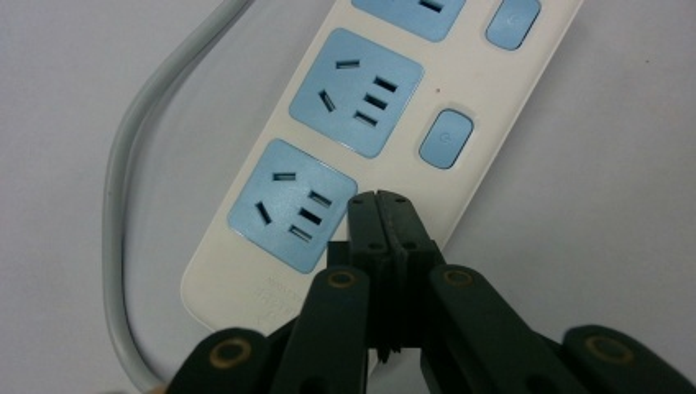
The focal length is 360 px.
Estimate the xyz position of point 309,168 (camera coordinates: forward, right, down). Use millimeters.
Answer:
(115, -12, -9)

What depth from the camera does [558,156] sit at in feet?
0.43

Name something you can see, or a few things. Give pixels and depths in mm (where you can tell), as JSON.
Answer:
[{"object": "power strip", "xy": [370, 105], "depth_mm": 114}, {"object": "cable", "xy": [123, 179]}]

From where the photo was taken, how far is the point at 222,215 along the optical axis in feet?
0.39

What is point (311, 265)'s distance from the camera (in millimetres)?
113

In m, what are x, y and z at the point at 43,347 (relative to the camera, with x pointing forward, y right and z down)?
(0.160, -0.137, 0.068)

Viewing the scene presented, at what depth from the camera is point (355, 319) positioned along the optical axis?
60 millimetres

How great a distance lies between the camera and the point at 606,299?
124mm

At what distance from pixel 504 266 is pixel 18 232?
217 millimetres

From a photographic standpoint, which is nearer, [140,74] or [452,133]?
[452,133]

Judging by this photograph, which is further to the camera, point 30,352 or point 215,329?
point 30,352

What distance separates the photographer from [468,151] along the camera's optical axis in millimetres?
108

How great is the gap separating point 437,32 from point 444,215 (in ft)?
0.19

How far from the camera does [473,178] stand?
10.7cm

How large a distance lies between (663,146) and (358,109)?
11.0 cm

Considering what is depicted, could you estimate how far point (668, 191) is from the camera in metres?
0.12

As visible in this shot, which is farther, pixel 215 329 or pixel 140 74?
pixel 140 74

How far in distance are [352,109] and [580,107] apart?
3.41 inches
